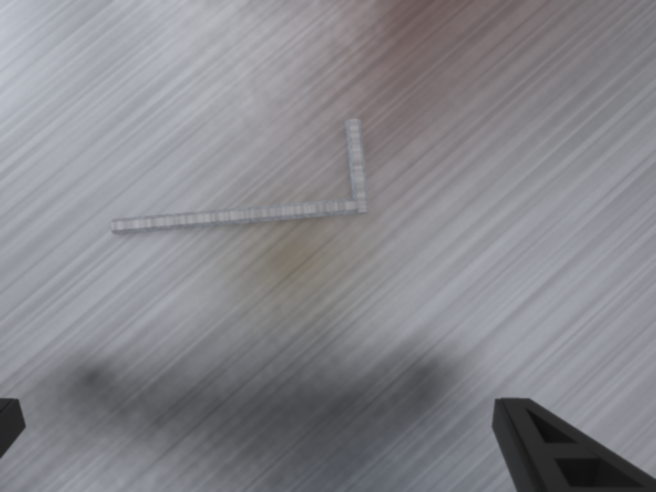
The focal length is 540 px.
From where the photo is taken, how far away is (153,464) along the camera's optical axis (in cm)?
10.8

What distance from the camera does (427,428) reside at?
0.366ft

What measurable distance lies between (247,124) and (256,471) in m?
0.071

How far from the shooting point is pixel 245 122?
4.38 inches

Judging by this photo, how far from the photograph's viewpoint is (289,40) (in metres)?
0.113

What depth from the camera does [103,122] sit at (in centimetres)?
11.0

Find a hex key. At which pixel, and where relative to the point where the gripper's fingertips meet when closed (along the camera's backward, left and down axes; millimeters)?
[266,211], offset (-20, 1, -34)

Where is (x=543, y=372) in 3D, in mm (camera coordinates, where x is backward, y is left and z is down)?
(-113, -46, 27)

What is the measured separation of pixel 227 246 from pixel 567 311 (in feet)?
0.240

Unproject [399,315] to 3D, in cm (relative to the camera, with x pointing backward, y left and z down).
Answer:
(-11.2, -1.5, 1.5)

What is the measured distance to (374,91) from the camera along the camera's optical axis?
11.3cm

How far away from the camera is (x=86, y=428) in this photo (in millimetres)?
107

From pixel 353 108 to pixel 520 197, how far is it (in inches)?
1.58

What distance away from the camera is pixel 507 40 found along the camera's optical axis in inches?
4.55

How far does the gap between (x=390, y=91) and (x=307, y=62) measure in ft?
0.061
